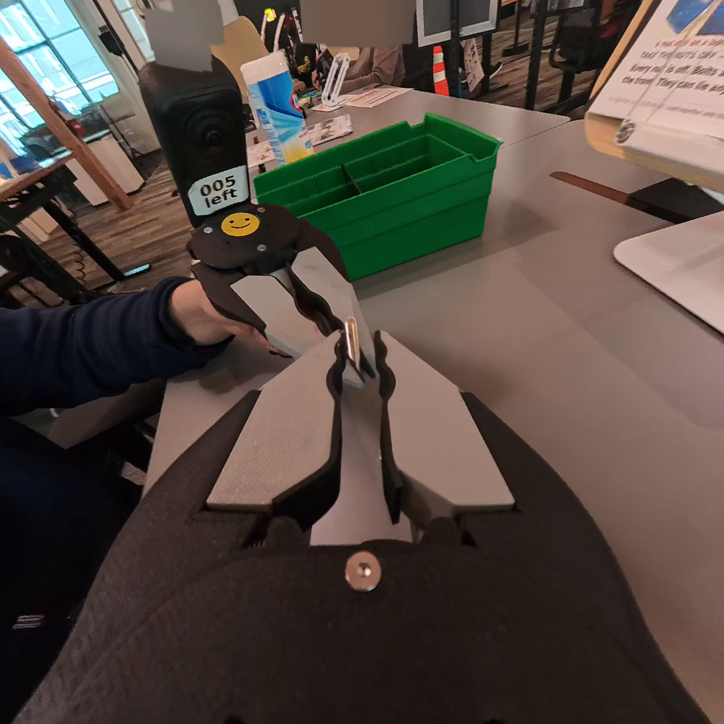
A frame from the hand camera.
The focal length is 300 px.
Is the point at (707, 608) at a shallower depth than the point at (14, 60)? Yes
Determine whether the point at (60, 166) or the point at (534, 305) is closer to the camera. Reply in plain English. Of the point at (60, 166) and the point at (534, 305), the lower depth value goes to the point at (534, 305).
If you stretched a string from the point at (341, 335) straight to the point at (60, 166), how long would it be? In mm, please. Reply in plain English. The actual distance between the point at (341, 335) and the point at (60, 166) is close to 2889 mm.
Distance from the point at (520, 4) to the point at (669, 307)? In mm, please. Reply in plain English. Measured point to point, the point at (669, 307) and the point at (520, 4) are 6080 mm apart.
